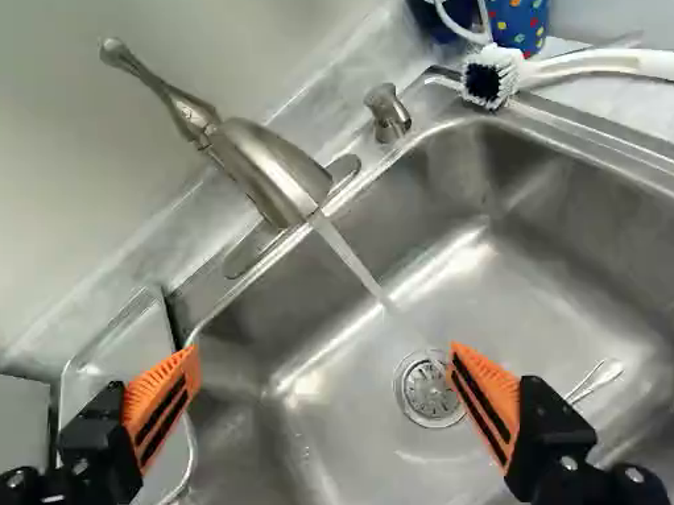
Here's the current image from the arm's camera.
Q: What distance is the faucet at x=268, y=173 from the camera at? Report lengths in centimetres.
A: The camera is 20.6 centimeters from the faucet at x=268, y=173.
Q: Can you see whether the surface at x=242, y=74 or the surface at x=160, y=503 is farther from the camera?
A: My answer is the surface at x=242, y=74.
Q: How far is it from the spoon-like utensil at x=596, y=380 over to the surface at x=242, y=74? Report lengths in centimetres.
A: My estimate is 59.8 centimeters.
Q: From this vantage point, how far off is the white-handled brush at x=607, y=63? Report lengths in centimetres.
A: Depth: 35.0 centimeters.
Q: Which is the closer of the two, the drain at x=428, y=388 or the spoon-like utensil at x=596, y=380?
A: Closer: the spoon-like utensil
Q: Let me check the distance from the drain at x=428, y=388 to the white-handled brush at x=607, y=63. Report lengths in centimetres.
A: Just about 44.8 centimeters.
